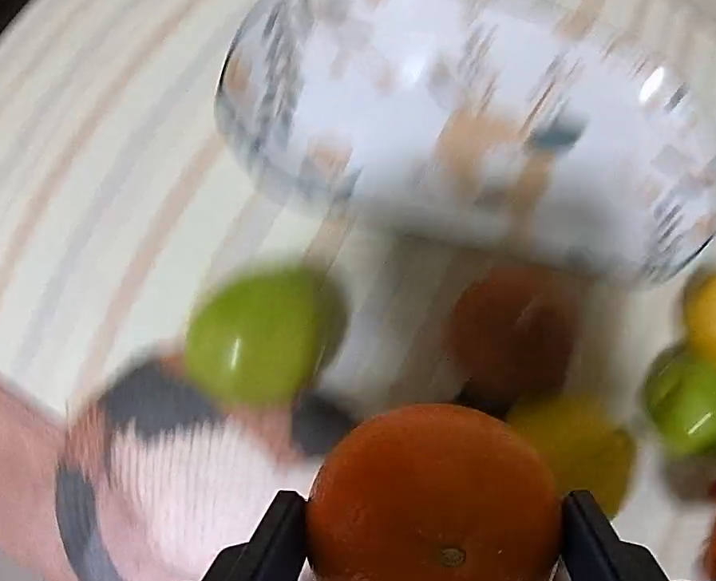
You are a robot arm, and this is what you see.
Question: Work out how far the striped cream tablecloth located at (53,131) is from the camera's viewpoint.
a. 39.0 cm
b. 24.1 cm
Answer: b

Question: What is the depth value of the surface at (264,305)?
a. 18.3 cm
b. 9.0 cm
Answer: a

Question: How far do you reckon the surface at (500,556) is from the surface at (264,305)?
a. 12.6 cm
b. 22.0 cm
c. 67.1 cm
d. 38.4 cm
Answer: a

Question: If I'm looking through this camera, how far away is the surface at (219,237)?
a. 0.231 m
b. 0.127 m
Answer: a

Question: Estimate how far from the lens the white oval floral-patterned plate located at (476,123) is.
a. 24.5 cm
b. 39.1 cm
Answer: a

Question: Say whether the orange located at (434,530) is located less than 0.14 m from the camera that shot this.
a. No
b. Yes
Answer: b

